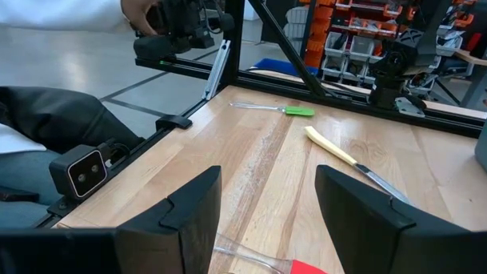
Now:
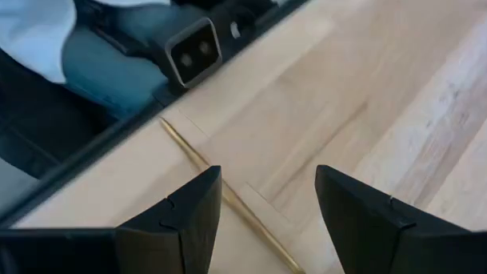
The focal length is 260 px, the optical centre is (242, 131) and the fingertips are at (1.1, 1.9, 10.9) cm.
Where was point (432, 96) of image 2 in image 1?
[241, 174]
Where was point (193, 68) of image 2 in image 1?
[87, 184]
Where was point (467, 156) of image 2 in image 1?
[261, 199]
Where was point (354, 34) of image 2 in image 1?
[194, 150]
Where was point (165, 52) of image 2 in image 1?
[67, 173]
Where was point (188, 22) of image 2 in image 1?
[84, 152]
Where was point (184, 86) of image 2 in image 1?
[80, 198]
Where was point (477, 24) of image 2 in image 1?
[257, 137]
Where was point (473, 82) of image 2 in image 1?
[259, 163]
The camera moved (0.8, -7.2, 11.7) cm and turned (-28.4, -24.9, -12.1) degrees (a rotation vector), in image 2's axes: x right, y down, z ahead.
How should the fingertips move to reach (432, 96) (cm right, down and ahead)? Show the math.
Match in image 1: (241, 174)
Lens distortion: small
Corrected for the turn = (241, 174) rotated by (28.4, 24.9, 12.1) degrees = (370, 50)
Disparity in x = 370 - 432 = -62 px
Pixels from centre = 370 - 242 = 128 px
Depth = (focal length * move right - pixels from centre * move ahead) / disparity = (260 * 0.8 - 128 * 11.7) / (-62) = (208 - 1497.6) / (-62) = -1289.6 / (-62) = 20.8 cm
Right of the camera ≈ 15.4 cm
Down from the camera ≈ -2.8 cm
From the fingertips = (right, down, depth) - fingertips = (15.4, -2.8, 20.8) - (1.1, 1.9, 10.9) = (14.3, -4.7, 9.9) cm
Would the fingertips close on that exact spot? no
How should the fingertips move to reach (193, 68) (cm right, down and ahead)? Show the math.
Match in image 1: (87, 184)
Lens distortion: small
Corrected for the turn = (87, 184) rotated by (28.4, 24.9, 12.1) degrees = (219, 33)
Disparity in y = 33 - 68 = -35 px
Pixels from centre = 33 - 131 = -98 px
Depth = (focal length * move down - pixels from centre * move ahead) / disparity = (260 * (-7.2) - (-98) * 11.7) / (-35) = (-1872 - (-1146.6)) / (-35) = -725.4 / (-35) = 20.7 cm
Right of the camera = (x - centre x) * depth / focal length = (193 - 242) * 20.7 / 260 = -3.9 cm
Down from the camera = (y - centre y) * depth / focal length = (68 - 131) * 20.7 / 260 = -5.0 cm
From the fingertips = (right, down, depth) - fingertips = (-3.9, -5.0, 20.7) - (1.1, 1.9, 10.9) = (-5.0, -6.9, 9.8) cm
Would the fingertips close on that exact spot? no
